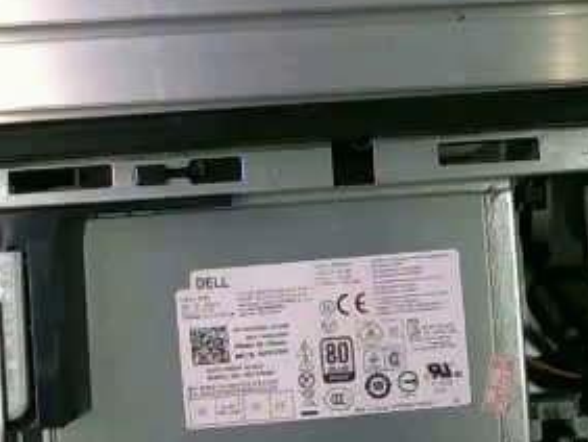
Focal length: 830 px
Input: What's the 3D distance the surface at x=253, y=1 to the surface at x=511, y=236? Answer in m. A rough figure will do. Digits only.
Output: 0.21
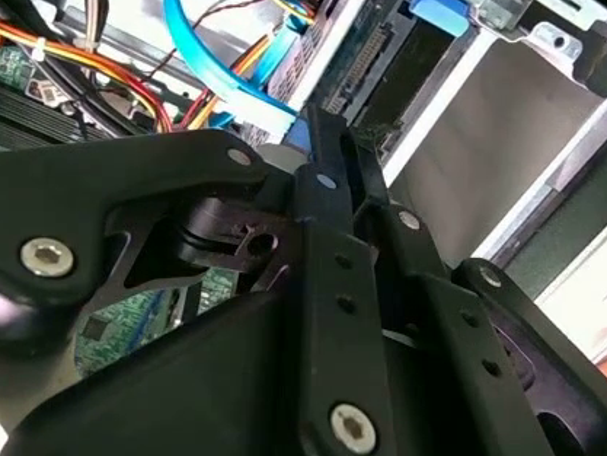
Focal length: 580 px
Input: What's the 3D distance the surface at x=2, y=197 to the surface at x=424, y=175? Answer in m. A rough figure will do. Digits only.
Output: 0.26
